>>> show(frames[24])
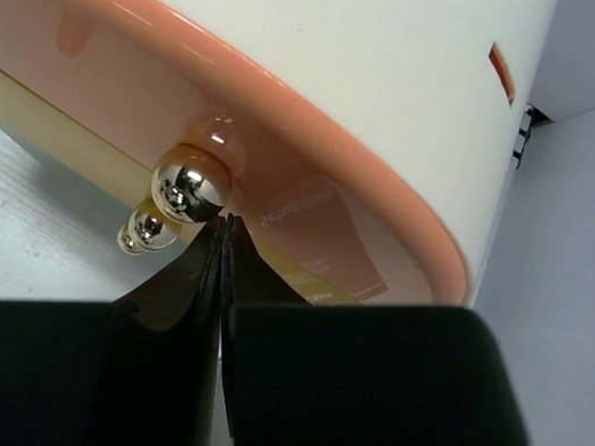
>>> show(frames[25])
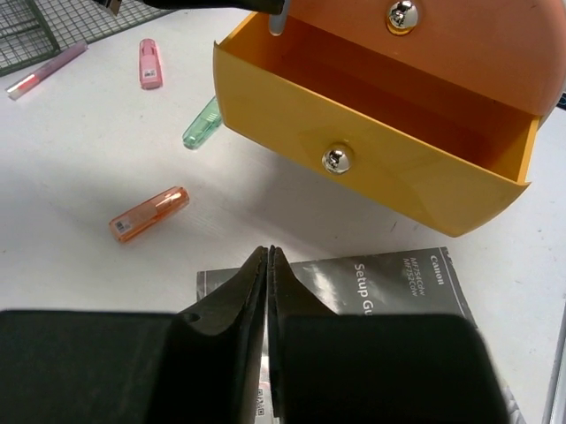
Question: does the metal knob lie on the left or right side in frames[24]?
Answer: Left.

